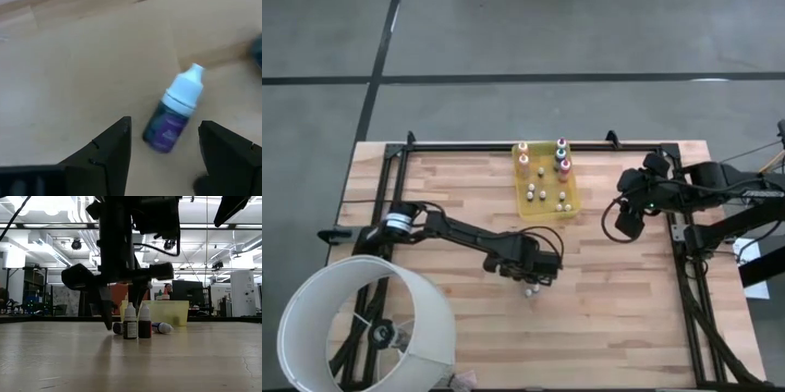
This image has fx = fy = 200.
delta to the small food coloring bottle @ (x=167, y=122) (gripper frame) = Left: 1 millimeter, up: 6 millimeters, back: 7 millimeters.
